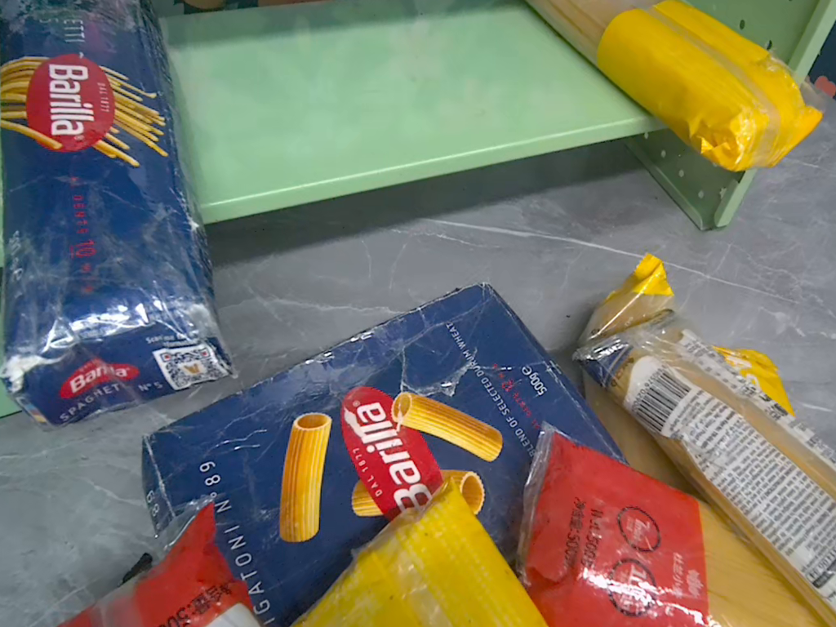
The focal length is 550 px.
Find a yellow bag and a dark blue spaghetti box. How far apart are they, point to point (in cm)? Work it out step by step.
Yellow bag: at (690, 69), depth ≈ 30.4 cm
Dark blue spaghetti box: at (107, 281), depth ≈ 18.3 cm
Difference in the image plane ≈ 27.1 cm
Depth difference = 30.4 - 18.3 = 12.1 cm
Total distance = √(difference in the image plane² + depth difference²) = √(27.1² + 12.1²) = 29.7 cm
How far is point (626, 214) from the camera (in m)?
0.486
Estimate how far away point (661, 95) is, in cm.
31.3
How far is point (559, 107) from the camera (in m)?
0.336
